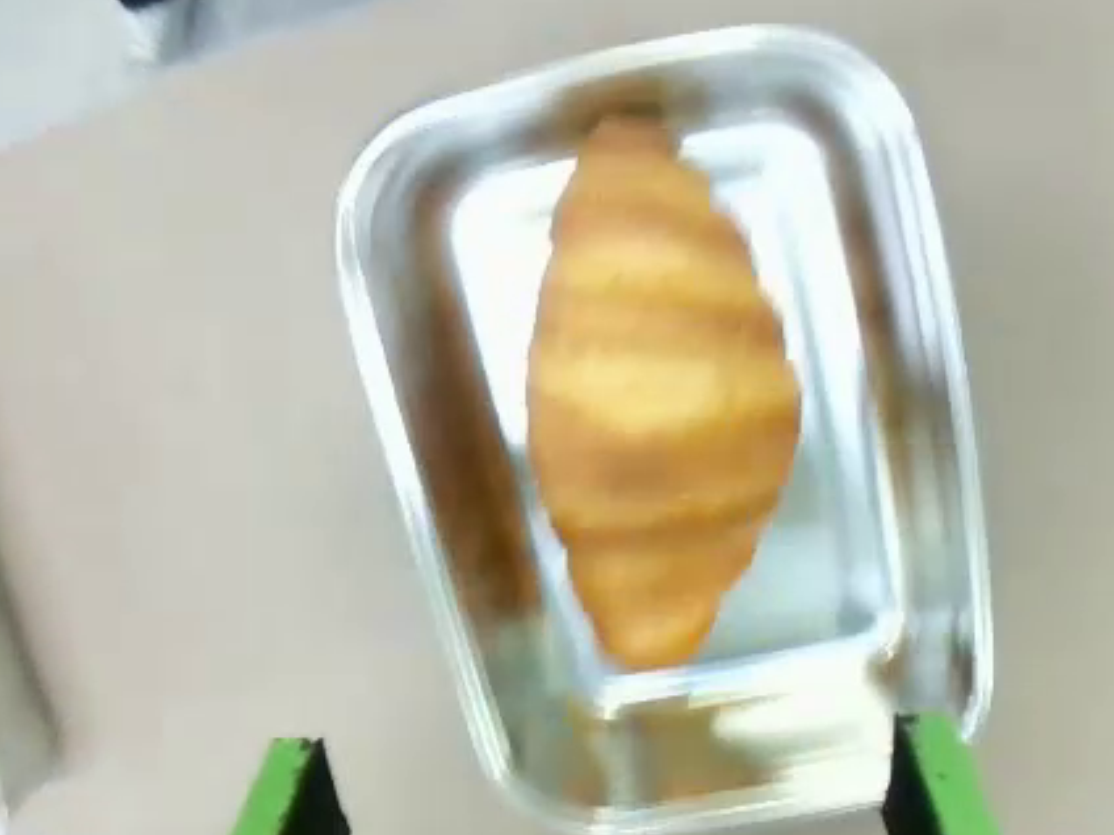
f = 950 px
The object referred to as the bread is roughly 13.9 cm long.
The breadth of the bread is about 6.4 cm.
